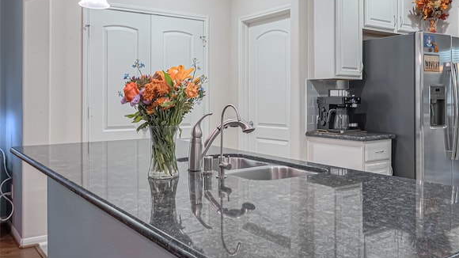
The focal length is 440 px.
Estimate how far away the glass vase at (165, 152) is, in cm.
174.3
